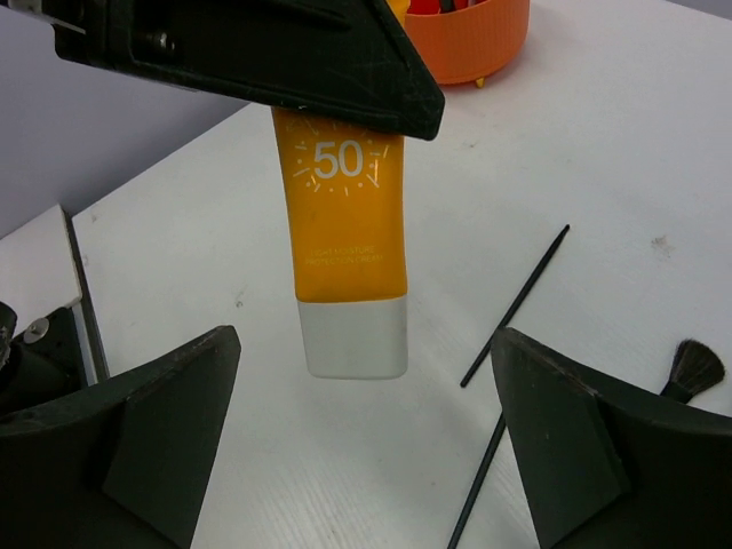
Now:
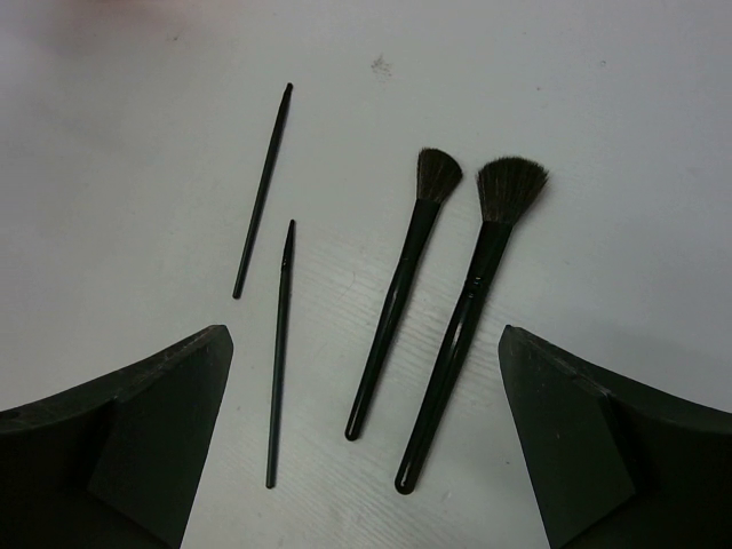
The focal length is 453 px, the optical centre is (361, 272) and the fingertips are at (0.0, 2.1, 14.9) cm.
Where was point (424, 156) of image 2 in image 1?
[691, 348]
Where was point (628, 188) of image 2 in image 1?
out of view
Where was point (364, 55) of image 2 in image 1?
[647, 230]
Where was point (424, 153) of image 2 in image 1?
[692, 345]
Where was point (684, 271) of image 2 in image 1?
out of view
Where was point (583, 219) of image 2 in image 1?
out of view
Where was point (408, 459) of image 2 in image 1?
out of view
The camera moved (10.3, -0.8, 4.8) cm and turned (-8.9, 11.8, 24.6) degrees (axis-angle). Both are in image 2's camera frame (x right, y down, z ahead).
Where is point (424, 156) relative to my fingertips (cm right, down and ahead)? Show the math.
In image 1: (691, 348)
Lens distortion: small
Without the rotation = (691, 348) rotated by (8.9, -11.8, -24.6) degrees = (557, 164)
Shift in x = 557 - 424 = 133 px
Pixels from centre = 557 - 361 = 196 px
Depth = (focal length · move right - pixels from centre · move ahead) / shift = (453 · 10.3 - 196 · 4.8) / 133 = (4665.9 - 940.8) / 133 = 3725.1 / 133 = 28.0 cm
Right of the camera = (x - centre x) · depth / focal length = (424 - 361) · 28.0 / 453 = 3.9 cm
Down from the camera = (y - centre y) · depth / focal length = (156 - 272) · 28.0 / 453 = -7.2 cm
Offset = (right, down, depth) - fingertips = (3.9, -7.2, 28.0) - (0.0, 2.1, 14.9) = (3.9, -9.3, 13.1) cm
Would closing now pinch that exact spot? no
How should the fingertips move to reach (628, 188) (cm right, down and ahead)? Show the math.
In image 1: out of view, so can't triangulate
Estimated depth ≈ 24.3 cm
Right of the camera ≈ 14.5 cm
Down from the camera ≈ -4.6 cm
Offset = (right, down, depth) - fingertips = (14.5, -4.6, 24.3) - (0.0, 2.1, 14.9) = (14.5, -6.7, 9.4) cm
Would closing now pinch that exact spot? no
